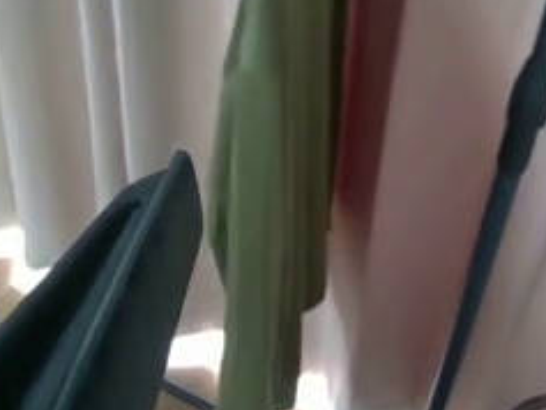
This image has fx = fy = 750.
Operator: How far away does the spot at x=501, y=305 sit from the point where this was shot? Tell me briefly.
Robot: The depth is 935 millimetres.
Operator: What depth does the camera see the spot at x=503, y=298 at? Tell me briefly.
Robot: About 926 millimetres from the camera.
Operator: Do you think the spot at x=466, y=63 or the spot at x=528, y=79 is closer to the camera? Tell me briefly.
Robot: It's the spot at x=528, y=79.
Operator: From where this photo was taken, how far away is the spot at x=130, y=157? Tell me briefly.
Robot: The spot at x=130, y=157 sits about 1158 millimetres away.
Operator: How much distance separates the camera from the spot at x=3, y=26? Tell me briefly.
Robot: I'd say 1136 millimetres.
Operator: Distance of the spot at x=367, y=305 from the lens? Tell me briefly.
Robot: 1013 millimetres from the camera.
